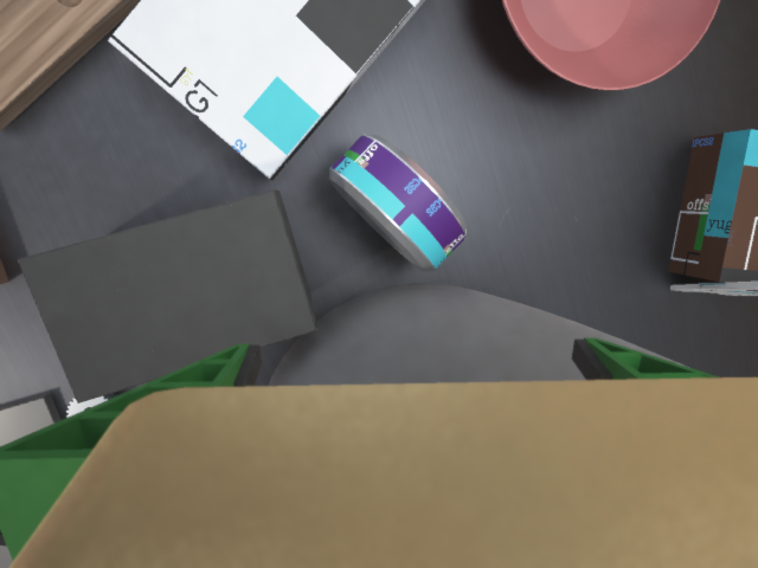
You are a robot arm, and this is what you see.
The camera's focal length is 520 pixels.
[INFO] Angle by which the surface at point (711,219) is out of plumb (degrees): 0 deg
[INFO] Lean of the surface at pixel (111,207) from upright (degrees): 90 deg
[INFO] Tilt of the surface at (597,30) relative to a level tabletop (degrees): 0 deg
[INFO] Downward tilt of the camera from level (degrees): 77 deg
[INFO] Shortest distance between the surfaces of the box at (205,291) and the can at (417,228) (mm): 30 mm
